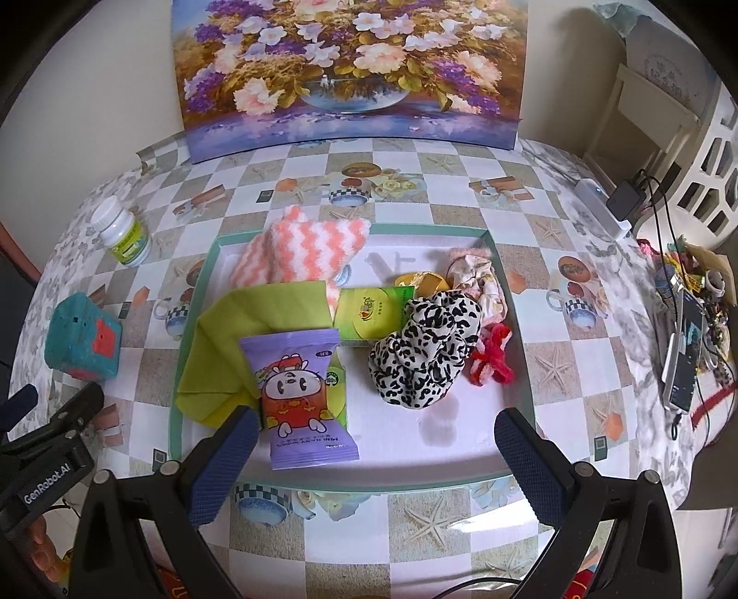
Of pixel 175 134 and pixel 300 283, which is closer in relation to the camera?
pixel 300 283

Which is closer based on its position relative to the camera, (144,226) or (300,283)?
(300,283)

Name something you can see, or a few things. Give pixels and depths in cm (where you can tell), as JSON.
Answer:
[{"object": "checked tablecloth", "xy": [544, 364], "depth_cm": 23.2}, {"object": "small red bow", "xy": [491, 360], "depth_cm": 21.1}, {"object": "flower painting", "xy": [351, 69]}, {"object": "pink-and-white zigzag cloth", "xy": [305, 254], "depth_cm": 18.4}, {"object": "green carton", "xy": [374, 314], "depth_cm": 21.5}, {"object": "shallow tray", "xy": [510, 295], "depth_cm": 22.9}]

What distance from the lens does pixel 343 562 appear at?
0.162 meters

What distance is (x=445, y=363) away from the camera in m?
0.185

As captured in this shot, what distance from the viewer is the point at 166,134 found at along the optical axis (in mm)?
393

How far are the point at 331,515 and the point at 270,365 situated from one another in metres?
0.129

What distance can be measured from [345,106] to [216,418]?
0.449 metres

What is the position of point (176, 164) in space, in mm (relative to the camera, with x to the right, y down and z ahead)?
(-394, -321, 397)

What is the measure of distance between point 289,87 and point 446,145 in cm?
27.0

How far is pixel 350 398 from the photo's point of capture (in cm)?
22.0

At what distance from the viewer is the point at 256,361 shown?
15.9cm

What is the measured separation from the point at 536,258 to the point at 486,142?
0.255m

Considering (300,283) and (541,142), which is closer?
(300,283)

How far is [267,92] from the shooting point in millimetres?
312

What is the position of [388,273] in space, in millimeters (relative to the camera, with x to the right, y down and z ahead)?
(14, -50, 270)

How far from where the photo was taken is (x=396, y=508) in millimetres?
184

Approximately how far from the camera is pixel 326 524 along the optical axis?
0.583 feet
